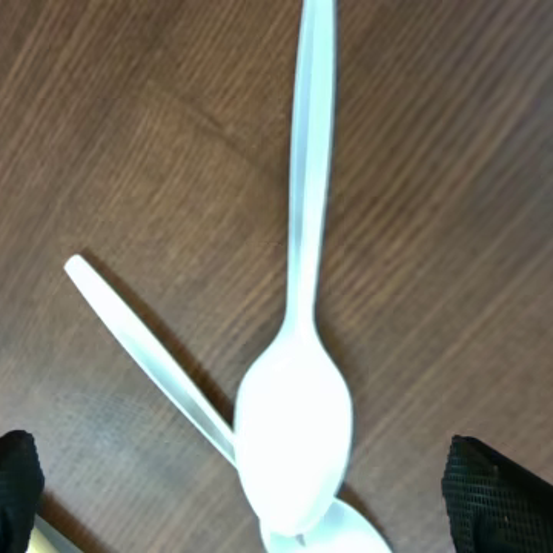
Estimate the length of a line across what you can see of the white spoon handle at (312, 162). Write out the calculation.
Actual size ≈ 1.2 cm
Edge pixels: (291, 161), (329, 163)
Size in the image = √((329 − 291)² + (163 − 161)²) = 38 px
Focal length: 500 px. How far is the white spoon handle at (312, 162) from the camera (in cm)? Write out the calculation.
Distance from the camera = focal length × actual size / size in the image = 500 × 1.2 / 38 = 15.8 cm
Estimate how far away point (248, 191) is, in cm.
16.1
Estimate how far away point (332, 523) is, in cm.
16.9
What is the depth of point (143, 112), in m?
0.165
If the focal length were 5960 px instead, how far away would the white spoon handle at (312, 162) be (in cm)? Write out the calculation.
Distance from the camera = focal length × actual size / size in the image = 5960 × 1.2 / 38 = 188.2 cm
